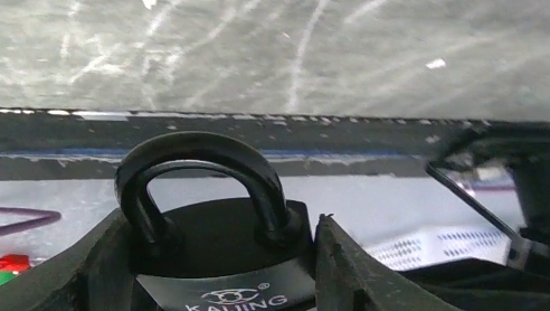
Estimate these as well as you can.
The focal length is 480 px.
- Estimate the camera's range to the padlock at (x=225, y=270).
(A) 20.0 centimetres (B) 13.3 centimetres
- B
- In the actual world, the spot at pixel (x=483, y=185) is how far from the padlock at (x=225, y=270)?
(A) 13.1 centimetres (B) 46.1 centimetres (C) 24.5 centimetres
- B
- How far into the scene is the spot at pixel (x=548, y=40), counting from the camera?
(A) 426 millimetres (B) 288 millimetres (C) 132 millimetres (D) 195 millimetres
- B
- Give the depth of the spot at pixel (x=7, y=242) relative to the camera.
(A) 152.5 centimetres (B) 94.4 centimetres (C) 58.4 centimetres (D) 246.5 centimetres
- C
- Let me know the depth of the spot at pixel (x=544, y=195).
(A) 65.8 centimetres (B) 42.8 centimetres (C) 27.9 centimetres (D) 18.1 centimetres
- B
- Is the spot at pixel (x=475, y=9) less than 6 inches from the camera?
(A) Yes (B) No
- B
